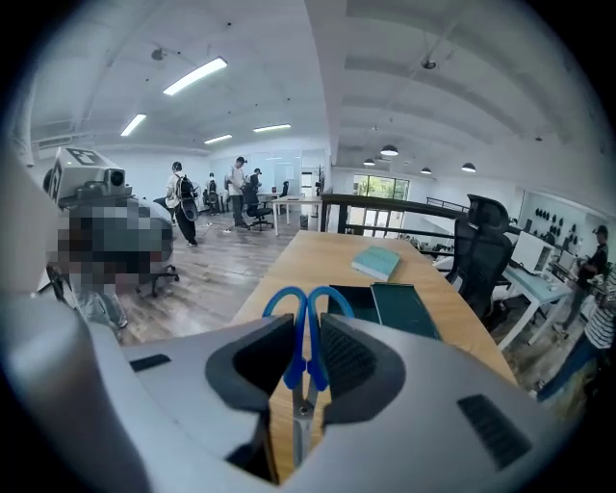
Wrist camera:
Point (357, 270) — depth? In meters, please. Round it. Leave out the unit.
0.6
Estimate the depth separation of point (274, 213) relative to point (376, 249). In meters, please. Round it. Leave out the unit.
2.1
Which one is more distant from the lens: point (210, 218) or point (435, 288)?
point (210, 218)
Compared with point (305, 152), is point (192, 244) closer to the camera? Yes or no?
yes
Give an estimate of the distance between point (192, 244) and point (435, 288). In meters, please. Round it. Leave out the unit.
3.6
